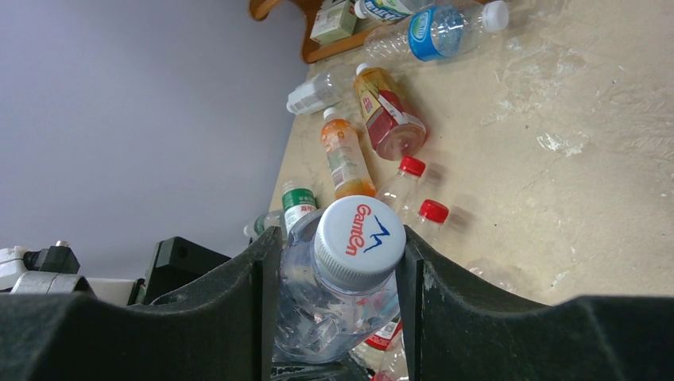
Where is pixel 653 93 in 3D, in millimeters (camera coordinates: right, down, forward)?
(258, -85, 281)

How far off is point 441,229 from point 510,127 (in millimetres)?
145

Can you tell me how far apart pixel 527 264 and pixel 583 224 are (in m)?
0.064

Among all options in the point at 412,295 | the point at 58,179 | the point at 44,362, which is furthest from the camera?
the point at 58,179

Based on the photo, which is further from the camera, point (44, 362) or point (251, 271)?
point (251, 271)

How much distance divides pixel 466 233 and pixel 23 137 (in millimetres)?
756

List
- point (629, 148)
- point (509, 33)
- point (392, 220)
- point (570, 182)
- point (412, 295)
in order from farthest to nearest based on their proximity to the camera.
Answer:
point (509, 33) → point (570, 182) → point (629, 148) → point (392, 220) → point (412, 295)

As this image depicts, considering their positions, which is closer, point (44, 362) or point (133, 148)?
point (44, 362)

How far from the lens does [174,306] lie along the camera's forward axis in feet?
0.110

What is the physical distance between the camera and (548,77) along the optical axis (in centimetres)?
35.4

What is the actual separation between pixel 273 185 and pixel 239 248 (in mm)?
187

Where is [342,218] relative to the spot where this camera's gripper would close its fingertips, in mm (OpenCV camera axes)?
(1, -8, -31)

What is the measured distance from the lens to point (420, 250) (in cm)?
10.5

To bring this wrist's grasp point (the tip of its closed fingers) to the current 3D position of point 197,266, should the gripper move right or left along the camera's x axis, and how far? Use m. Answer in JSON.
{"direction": "left", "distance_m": 0.095}

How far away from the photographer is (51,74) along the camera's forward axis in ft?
1.961

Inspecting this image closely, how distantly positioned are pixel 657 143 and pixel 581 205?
7.3 centimetres

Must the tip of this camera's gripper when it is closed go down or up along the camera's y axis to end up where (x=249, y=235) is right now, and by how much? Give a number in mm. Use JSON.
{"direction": "down", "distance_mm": 85}

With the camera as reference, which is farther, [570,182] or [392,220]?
[570,182]

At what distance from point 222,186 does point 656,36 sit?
77.6cm

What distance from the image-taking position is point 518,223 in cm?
35.6

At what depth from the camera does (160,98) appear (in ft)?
2.286

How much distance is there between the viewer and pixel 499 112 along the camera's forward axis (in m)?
0.394

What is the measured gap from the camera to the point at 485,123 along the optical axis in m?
0.408

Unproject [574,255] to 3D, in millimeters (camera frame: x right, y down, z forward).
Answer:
(210, 55, 308)

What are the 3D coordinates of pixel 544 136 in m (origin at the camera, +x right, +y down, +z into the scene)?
(0.206, -0.060, 0.349)

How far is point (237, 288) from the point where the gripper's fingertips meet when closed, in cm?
7.2

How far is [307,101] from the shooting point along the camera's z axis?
68.5 cm
